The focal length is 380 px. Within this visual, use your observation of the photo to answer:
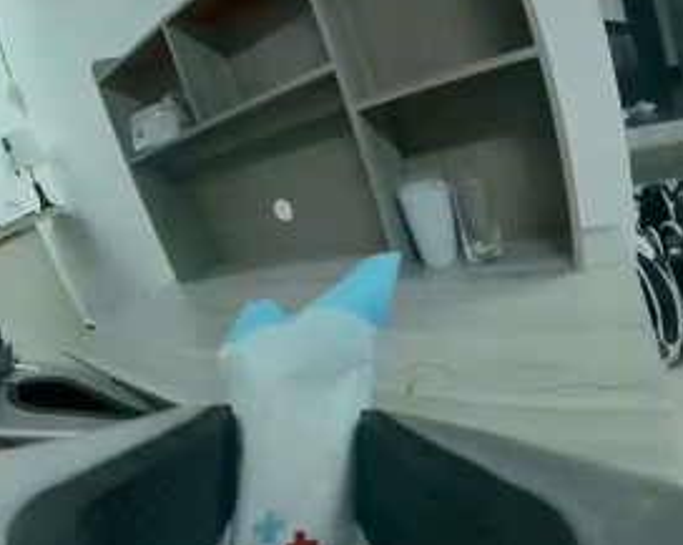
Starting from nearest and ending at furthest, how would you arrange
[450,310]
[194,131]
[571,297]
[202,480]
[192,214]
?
[202,480]
[571,297]
[450,310]
[194,131]
[192,214]

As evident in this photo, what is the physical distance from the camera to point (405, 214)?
23.05 inches

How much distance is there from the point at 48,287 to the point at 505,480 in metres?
1.410

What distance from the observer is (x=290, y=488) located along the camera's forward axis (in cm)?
9.5

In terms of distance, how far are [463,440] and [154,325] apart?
0.774 m

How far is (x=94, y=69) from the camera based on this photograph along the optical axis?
27.89 inches

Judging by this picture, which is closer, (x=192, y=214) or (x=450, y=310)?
(x=450, y=310)

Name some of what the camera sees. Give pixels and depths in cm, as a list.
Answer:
- small packet [300,440]: 9.6 cm

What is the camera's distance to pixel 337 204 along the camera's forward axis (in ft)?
2.420

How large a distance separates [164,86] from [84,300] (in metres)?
1.422

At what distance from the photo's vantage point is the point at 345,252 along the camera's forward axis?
2.577 ft

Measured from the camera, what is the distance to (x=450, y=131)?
0.570 m

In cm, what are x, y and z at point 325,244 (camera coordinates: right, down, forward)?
(-3.4, -5.8, 80.0)

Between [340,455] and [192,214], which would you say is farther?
[192,214]

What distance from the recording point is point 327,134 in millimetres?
671

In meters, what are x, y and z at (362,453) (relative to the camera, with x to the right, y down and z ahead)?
(0.006, 0.050, 0.102)

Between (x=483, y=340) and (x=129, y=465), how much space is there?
1.319ft

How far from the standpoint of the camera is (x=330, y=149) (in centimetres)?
68.6
